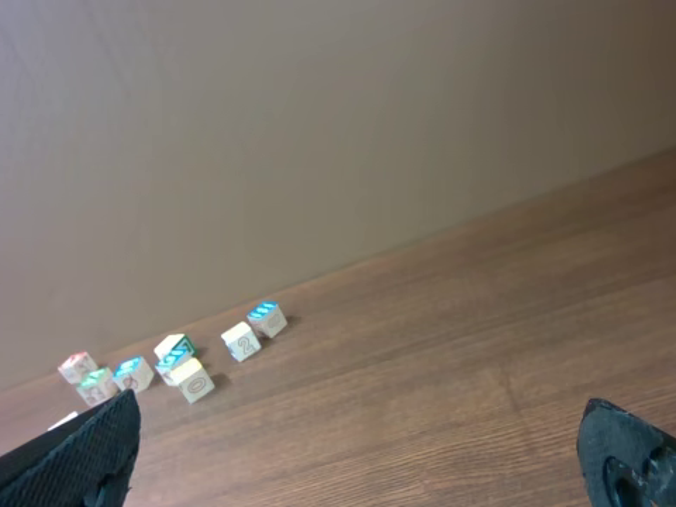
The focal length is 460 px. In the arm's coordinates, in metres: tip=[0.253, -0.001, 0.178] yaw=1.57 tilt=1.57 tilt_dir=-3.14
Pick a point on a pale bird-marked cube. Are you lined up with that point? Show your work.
Pale bird-marked cube: pixel (189, 375)
Going straight down, the gripper lands: below the image
Error right in the image ≈ -0.252 m
Error up in the image ≈ 0.306 m
Image right, in the arm's axes = (cos(yaw), sin(yaw)) = (cos(1.57), sin(1.57)) = (0.001, 1.000)
Image up, in the arm's axes = (-sin(yaw), cos(yaw)) = (-1.000, 0.001)
Move = error right × image right + error up × image up = -0.252 × (0.001, 1.000) + 0.306 × (-1.000, 0.001) = (-0.306, -0.252) m
Goal = tip + move = (0.253, -0.001) + (-0.306, -0.252) = (-0.053, -0.253) m
Distance to move = √((-0.306)² + (-0.252)²) = 0.396 m
Lined up (within 0.02 m)? 0.396 ≥ 0.02, so no
